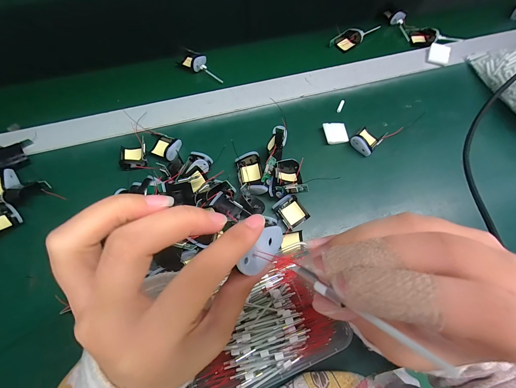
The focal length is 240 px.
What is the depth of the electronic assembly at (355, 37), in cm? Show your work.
Edge pixels: (338, 49), (380, 25)
Actual size ≈ 9.1 cm
Size in pixels = √((380 - 338)² + (49 - 25)²) = 48 px
Distance = focal length × actual size / size in pixels = 240 × 9.1 / 48 = 45.5 cm
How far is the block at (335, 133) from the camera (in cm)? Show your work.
Edge pixels: (324, 134), (347, 134)
Actual size ≈ 3.7 cm
Size in pixels = 347 - 324 = 23 px
Distance = focal length × actual size / size in pixels = 240 × 3.7 / 23 = 38.6 cm
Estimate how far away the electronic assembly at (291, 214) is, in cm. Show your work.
Edge pixels: (281, 199), (299, 224)
Actual size ≈ 4.3 cm
Size in pixels = √((299 - 281)² + (224 - 199)²) = 31 px
Distance = focal length × actual size / size in pixels = 240 × 4.3 / 31 = 33.3 cm
